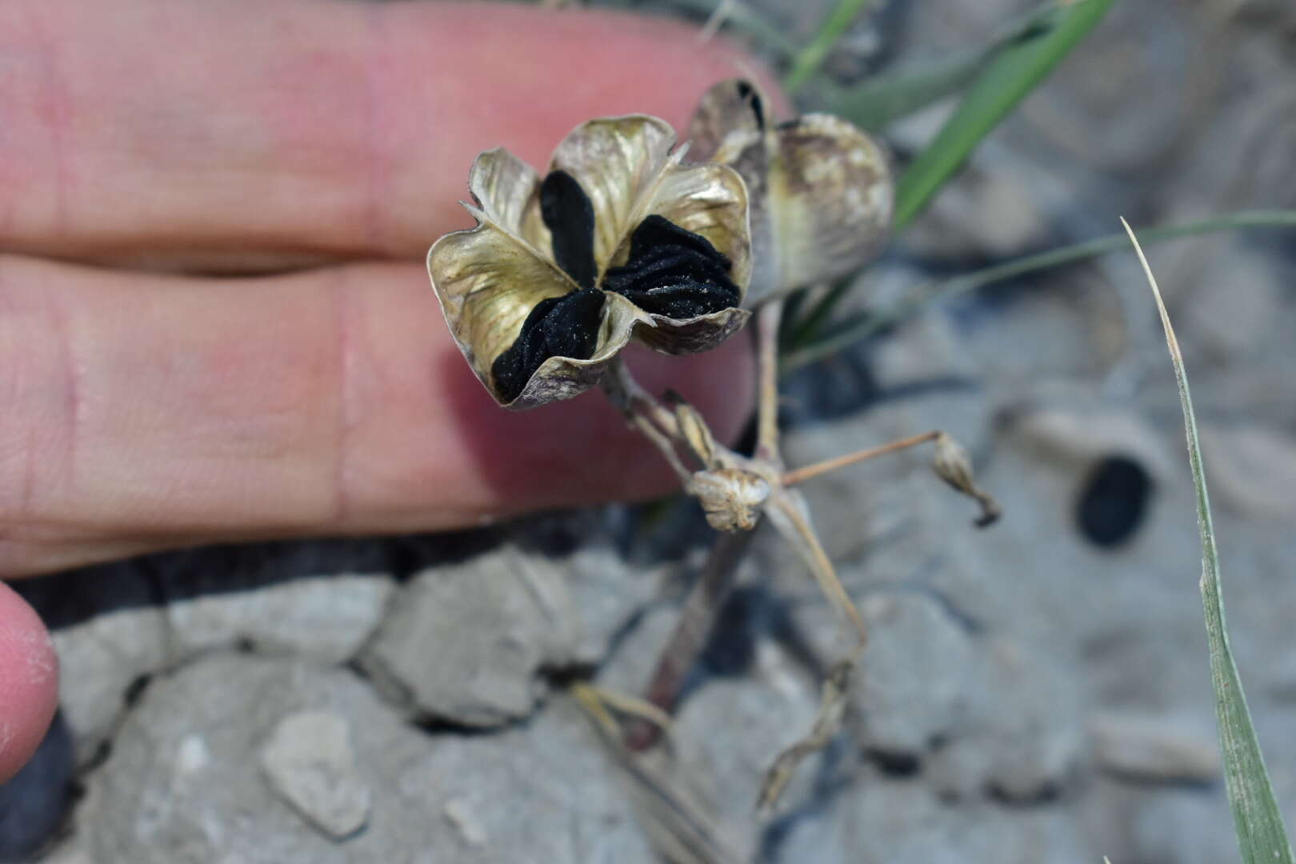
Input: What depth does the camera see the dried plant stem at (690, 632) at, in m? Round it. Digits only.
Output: 0.12
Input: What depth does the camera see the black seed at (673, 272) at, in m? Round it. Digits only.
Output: 0.10
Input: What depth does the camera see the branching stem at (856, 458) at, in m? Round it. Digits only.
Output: 0.10
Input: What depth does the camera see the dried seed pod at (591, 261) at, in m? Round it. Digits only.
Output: 0.10
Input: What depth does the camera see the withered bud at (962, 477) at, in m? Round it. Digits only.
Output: 0.10
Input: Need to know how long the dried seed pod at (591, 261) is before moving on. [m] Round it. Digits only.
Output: 0.02
